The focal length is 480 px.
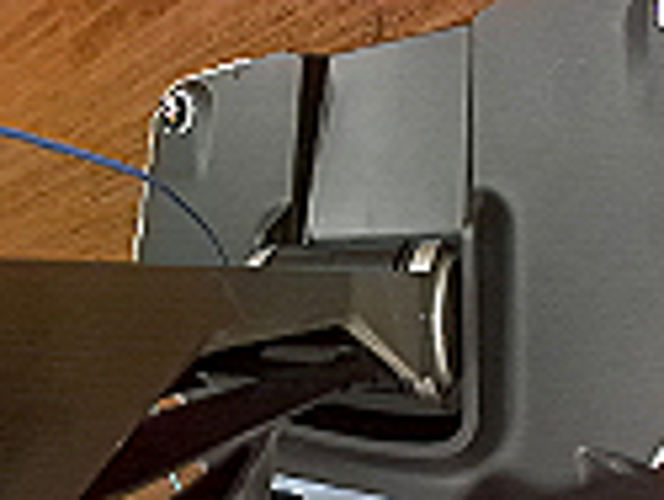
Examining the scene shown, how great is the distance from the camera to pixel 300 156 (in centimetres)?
52.4

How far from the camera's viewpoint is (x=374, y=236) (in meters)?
0.483

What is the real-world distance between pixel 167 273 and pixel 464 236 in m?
0.267

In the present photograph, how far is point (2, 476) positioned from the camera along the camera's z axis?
112mm

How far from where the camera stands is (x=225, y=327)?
0.539 ft

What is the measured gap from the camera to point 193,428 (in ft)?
0.608

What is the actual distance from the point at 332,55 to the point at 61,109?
0.813 meters

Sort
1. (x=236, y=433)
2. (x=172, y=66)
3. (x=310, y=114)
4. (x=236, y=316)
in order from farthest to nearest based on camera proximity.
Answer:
(x=172, y=66) → (x=310, y=114) → (x=236, y=433) → (x=236, y=316)

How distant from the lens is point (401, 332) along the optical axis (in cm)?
30.3

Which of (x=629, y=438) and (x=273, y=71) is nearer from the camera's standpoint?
(x=629, y=438)

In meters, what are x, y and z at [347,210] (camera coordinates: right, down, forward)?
(0.017, -0.042, 0.506)

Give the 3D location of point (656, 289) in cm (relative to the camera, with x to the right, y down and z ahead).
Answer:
(24.1, 3.0, 34.2)

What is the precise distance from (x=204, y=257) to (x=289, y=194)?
12.7 cm

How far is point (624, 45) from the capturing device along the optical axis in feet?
1.237

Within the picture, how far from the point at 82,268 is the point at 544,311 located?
337 millimetres

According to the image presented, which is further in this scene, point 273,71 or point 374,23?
point 374,23

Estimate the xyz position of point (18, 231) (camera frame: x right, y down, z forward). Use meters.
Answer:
(-0.778, -0.047, 1.243)

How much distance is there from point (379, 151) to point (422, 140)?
0.047 m

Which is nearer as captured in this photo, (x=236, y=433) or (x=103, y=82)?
(x=236, y=433)

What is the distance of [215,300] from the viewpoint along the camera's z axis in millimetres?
159

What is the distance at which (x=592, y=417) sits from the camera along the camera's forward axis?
1.142ft

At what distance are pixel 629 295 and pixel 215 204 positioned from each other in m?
0.423

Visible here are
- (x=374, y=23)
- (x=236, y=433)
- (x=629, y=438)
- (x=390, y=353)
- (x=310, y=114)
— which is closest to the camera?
(x=236, y=433)
